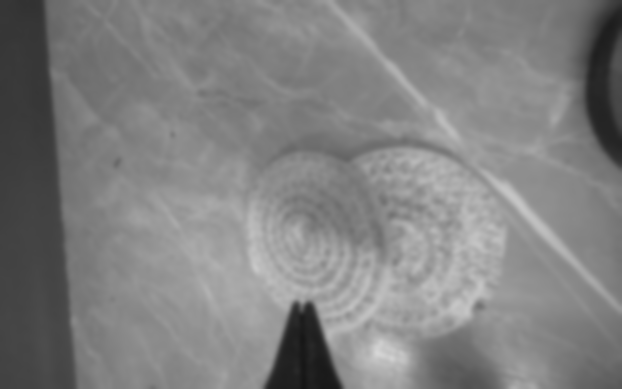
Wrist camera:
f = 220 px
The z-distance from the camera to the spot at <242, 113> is 6 inches.
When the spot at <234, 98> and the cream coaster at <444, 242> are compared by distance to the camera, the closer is the cream coaster at <444, 242>.
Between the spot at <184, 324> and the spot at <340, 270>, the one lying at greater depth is the spot at <184, 324>.
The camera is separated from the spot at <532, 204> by 4 inches.
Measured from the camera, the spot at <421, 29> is 5 inches away.
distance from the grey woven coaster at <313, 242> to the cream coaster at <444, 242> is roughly 3 inches
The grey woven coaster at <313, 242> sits 6 inches from the camera.
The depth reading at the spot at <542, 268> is 4 inches.
